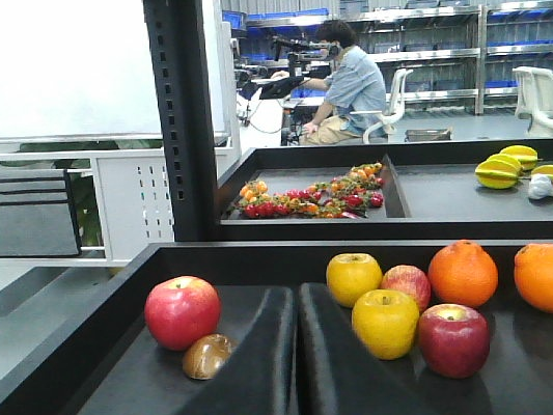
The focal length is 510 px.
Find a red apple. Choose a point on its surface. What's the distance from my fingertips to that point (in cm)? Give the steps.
Where the fingertips would meet: pixel (298, 323), depth ≈ 12.0 cm
Red apple: pixel (454, 340), depth ≈ 56.5 cm
Forward = object depth − fingertip depth = 56.5 − 12.0 = 44.5 cm
Right of the fingertips ≈ 17.2 cm
Down from the fingertips ≈ 12.8 cm
Distance = √(forward² + right² + down²) = √(44.5² + 17.2² + 12.8²) = 49.4 cm
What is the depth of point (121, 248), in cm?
200.7
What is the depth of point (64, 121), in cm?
179.9
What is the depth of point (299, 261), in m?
0.829
